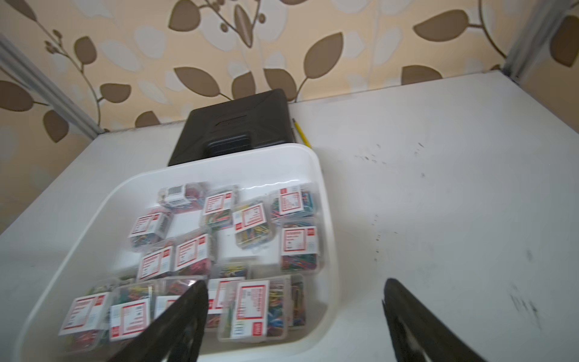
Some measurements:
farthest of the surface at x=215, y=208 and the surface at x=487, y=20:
surface at x=487, y=20
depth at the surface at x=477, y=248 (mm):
247
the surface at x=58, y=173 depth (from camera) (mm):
621
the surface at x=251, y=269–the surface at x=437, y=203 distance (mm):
276
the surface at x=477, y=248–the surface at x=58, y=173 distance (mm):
1021
